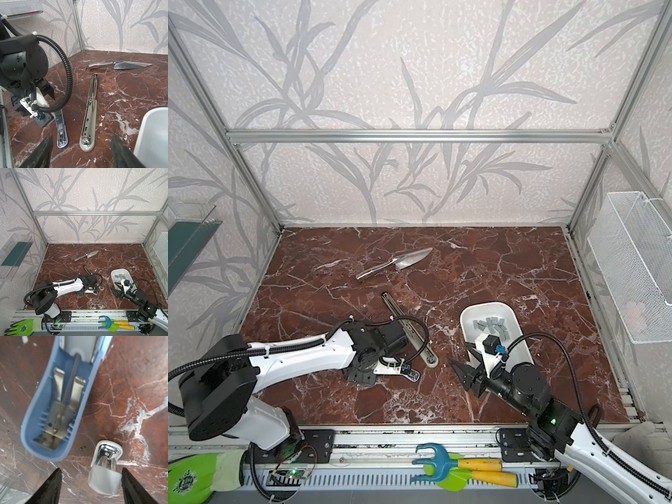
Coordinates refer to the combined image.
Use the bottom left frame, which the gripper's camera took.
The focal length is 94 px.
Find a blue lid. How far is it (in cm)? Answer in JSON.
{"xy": [33, 423], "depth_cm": 5.3}
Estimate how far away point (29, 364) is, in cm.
7.1
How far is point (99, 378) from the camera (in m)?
0.065
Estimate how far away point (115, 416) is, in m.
0.081
